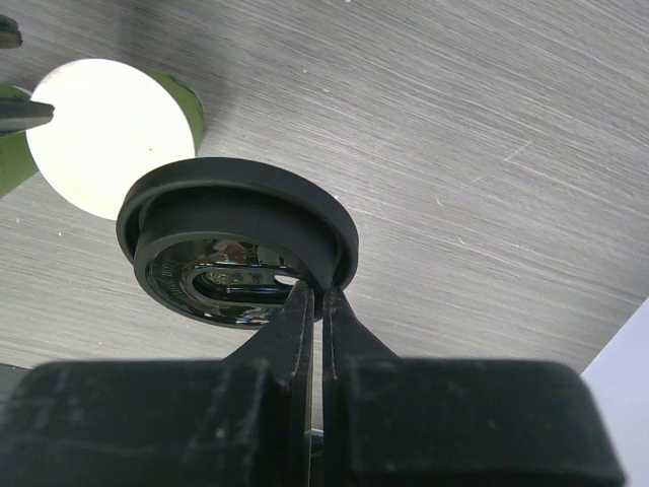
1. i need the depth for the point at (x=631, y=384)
0.461 meters
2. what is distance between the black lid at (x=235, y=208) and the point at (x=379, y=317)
0.326 meters
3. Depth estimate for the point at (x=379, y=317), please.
0.422 meters
